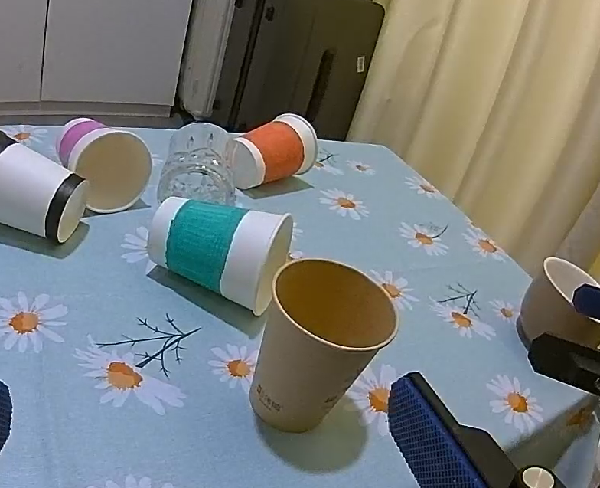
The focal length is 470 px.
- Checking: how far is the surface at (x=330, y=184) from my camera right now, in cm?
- 58.2 centimeters
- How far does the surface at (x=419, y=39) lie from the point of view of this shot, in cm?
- 126.4 centimeters
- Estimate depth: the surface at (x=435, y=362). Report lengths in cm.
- 36.7 centimeters
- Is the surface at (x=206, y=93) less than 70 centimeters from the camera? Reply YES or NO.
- NO
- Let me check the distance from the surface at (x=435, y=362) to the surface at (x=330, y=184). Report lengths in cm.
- 28.2 centimeters
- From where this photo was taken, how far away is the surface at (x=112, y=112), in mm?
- 1598 millimeters
